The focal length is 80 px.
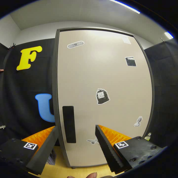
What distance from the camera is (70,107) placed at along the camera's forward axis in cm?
22.2

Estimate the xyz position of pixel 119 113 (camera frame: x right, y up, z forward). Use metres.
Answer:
(0.101, -0.089, 0.239)

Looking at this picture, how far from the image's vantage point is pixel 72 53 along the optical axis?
9.40 inches

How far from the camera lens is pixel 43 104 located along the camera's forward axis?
592mm

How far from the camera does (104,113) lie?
234 mm

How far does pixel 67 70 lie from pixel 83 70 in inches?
1.88

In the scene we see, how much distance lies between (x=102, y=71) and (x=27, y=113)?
0.769m

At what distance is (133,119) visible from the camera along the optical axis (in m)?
0.243

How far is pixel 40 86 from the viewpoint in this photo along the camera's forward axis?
0.632 meters

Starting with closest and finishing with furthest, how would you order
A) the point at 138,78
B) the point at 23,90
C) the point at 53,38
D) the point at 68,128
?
the point at 68,128, the point at 138,78, the point at 23,90, the point at 53,38

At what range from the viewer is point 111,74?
0.245 m

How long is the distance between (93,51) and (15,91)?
0.822 metres

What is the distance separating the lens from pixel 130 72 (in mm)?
253

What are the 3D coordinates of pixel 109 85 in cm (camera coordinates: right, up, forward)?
(6.2, 1.2, 24.2)

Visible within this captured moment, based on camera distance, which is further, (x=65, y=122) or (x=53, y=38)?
(x=53, y=38)

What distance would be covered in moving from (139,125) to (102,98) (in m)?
0.209

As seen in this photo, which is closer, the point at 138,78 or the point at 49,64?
the point at 138,78

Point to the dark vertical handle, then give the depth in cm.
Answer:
[69, 124], 21.7 cm
